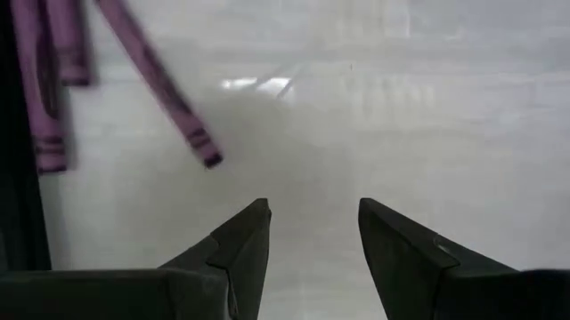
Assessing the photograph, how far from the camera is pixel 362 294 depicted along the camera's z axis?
0.453ft

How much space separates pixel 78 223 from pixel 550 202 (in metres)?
0.23

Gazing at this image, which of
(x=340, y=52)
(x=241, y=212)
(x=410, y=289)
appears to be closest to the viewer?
(x=410, y=289)

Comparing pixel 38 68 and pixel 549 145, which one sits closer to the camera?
pixel 38 68

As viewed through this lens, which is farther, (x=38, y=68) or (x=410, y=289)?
(x=38, y=68)

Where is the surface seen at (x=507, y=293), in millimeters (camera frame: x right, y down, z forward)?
(33, 19, 42)

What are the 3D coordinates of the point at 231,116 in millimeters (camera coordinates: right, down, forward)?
(-22, -18, 114)

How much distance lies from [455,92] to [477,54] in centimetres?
2.0

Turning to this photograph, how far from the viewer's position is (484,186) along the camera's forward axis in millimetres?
145

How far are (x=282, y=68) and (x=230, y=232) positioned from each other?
0.228 ft

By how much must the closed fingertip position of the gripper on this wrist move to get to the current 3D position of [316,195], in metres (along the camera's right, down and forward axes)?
(0.003, -0.005, 0.017)

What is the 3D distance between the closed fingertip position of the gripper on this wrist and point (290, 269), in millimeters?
36

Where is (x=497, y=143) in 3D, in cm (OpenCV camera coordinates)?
(10.4, -1.0, 14.2)

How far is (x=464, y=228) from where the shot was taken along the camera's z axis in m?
0.15

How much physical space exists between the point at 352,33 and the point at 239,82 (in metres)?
0.05

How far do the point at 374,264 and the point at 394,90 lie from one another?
0.08 metres

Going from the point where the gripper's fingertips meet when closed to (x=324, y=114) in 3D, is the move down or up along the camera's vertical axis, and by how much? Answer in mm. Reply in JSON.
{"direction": "up", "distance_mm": 40}

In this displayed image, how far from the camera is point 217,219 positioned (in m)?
0.12

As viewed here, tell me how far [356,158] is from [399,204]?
0.104 ft

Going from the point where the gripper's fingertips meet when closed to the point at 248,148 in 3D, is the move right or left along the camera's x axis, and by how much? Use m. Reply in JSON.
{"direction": "left", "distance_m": 0.026}

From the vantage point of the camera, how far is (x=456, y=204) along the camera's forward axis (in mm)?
143

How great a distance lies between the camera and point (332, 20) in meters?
0.12

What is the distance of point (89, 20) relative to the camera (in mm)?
98

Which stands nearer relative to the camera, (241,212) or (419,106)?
(241,212)

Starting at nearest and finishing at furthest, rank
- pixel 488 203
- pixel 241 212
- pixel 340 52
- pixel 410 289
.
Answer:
pixel 410 289, pixel 241 212, pixel 340 52, pixel 488 203

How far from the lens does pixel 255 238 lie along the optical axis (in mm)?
78

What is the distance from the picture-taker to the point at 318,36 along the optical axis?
0.12 m
